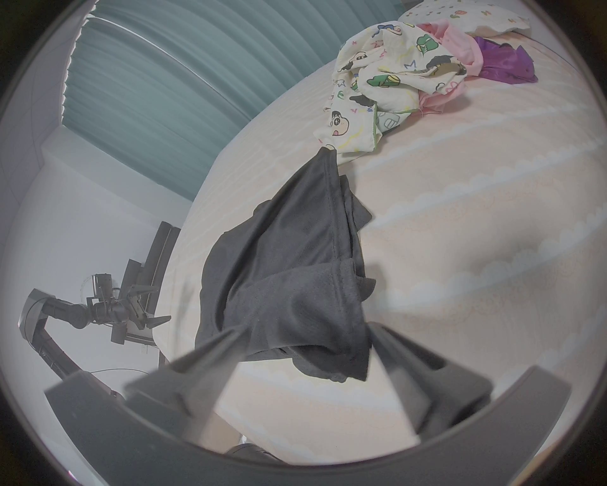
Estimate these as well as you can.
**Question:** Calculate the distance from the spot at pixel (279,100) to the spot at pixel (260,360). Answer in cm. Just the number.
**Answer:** 113.6

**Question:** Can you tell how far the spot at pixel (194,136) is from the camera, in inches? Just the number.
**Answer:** 51.7

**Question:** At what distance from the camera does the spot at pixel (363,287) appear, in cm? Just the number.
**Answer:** 12.3

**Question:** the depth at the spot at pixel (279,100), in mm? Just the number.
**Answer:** 761

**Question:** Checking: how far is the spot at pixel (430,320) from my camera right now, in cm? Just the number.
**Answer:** 9.0

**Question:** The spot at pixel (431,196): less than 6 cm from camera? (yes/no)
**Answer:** no

